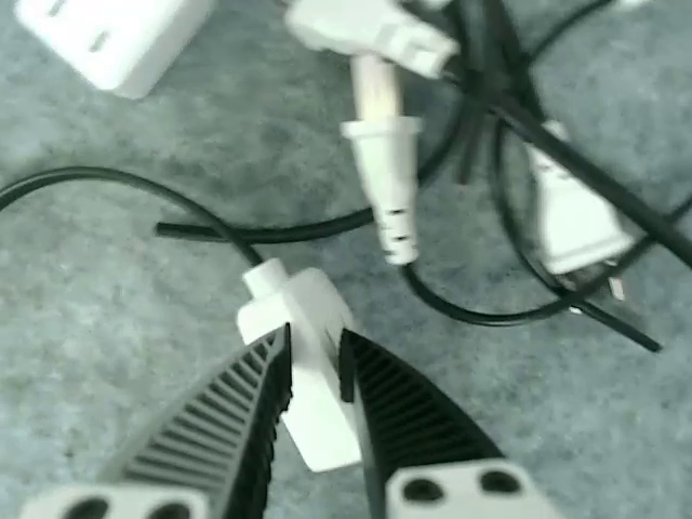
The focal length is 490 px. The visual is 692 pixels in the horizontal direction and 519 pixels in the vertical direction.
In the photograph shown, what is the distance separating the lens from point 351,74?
0.440 feet

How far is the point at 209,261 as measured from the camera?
142 millimetres

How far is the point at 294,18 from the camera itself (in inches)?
5.05

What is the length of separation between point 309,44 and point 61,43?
6.1 centimetres

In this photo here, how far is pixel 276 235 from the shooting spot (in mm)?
140

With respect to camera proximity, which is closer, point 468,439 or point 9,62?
point 468,439

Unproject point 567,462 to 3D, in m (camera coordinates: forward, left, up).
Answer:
(0.154, -0.069, -0.064)

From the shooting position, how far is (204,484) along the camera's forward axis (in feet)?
0.242

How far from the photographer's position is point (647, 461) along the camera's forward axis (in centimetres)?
15.7

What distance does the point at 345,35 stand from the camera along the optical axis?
4.90 inches

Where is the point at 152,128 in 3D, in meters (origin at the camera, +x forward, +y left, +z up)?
(0.137, 0.054, 0.037)

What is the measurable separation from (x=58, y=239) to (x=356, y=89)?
95mm

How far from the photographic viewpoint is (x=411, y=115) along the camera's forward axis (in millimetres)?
137

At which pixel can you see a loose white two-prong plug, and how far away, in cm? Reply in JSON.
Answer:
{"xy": [384, 178], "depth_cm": 13.5}

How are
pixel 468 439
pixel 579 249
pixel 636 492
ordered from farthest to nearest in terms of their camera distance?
pixel 636 492, pixel 579 249, pixel 468 439

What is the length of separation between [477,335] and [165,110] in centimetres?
11.0

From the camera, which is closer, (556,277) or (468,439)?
(468,439)

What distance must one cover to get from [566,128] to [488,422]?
0.292ft

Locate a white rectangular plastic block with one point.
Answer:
(305, 308)
